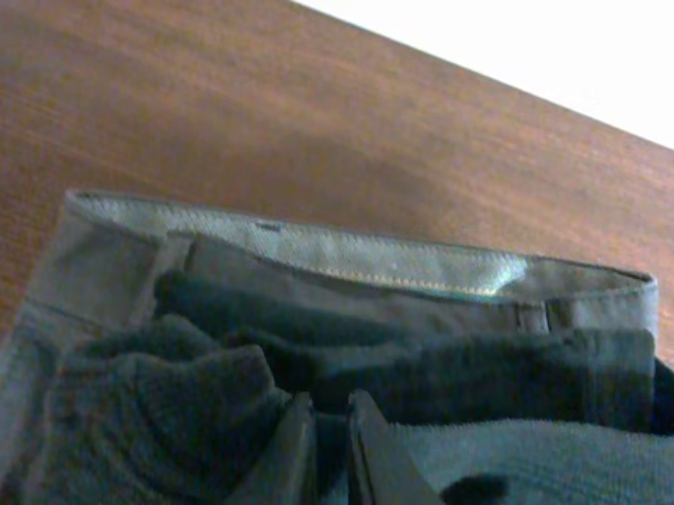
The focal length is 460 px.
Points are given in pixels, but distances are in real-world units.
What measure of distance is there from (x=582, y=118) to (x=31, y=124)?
338mm

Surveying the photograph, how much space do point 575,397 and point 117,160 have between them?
0.785 ft

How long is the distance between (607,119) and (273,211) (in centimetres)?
23.6

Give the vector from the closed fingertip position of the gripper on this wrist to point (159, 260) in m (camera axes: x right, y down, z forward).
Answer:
(-0.055, -0.031, 0.049)

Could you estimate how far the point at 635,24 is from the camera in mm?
241

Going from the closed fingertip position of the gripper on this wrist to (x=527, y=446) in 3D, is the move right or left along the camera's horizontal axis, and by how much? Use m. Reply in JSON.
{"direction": "right", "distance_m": 0.050}

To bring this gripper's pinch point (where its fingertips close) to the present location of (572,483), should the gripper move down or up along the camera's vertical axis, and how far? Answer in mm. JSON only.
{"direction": "down", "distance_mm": 27}

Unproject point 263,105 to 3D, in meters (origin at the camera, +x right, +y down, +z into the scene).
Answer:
(-0.044, -0.087, 0.270)

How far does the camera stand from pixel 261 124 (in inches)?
10.49

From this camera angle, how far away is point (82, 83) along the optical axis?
254 millimetres

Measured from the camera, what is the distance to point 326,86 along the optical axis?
28.1cm

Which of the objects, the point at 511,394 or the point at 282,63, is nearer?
the point at 511,394

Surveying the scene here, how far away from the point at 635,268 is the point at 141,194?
29.8 centimetres

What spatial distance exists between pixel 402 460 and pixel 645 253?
0.961 ft

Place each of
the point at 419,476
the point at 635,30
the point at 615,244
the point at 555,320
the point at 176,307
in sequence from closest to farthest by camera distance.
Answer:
the point at 419,476
the point at 176,307
the point at 555,320
the point at 635,30
the point at 615,244

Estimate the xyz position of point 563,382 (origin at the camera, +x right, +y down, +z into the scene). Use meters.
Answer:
(0.070, 0.040, 0.140)

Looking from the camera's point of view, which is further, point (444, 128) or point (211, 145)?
point (444, 128)

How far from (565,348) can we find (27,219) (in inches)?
9.83

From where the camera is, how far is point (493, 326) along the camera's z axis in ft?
0.587

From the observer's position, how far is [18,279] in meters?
0.221

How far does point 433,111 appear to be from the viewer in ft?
0.947

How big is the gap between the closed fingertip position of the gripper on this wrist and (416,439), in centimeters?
2.7

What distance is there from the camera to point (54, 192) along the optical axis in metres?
0.235

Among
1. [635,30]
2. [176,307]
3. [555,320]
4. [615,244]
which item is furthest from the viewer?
[615,244]

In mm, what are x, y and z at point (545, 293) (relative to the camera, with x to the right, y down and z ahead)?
(86, 17, 188)

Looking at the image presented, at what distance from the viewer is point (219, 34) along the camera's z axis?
0.917 ft

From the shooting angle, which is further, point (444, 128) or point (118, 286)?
point (444, 128)
